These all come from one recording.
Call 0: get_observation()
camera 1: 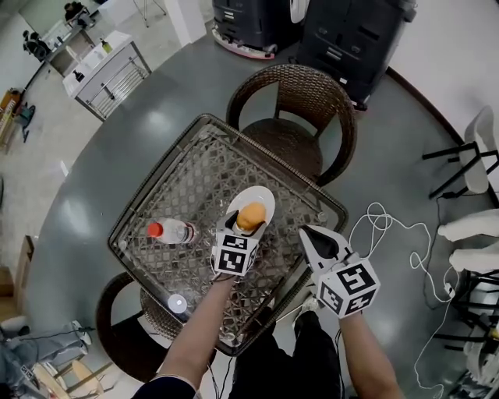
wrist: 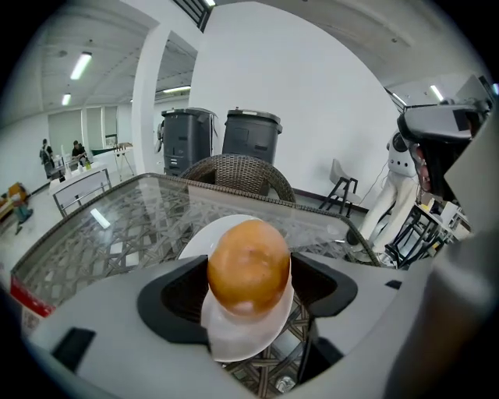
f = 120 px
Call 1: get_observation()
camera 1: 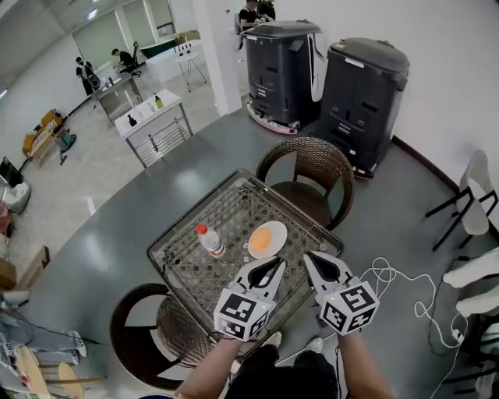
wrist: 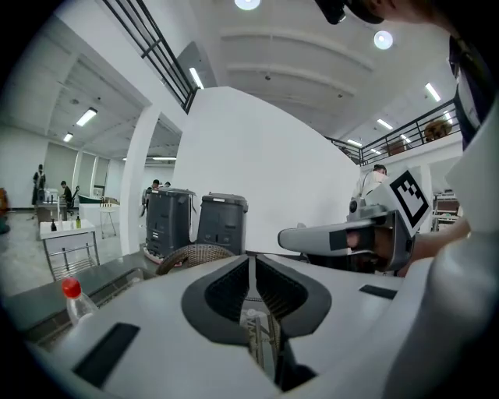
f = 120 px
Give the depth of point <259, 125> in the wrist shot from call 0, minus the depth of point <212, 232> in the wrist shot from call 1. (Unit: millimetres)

-316 mm

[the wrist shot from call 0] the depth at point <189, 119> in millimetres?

1030 mm

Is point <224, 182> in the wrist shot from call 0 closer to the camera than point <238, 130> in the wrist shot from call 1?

yep

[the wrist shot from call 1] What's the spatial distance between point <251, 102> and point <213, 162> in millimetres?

1565 mm

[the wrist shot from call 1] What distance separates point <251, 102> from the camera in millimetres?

2103 mm

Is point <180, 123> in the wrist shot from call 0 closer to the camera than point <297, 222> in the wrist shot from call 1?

yep

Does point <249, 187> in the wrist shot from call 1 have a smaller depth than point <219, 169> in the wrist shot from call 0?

nope

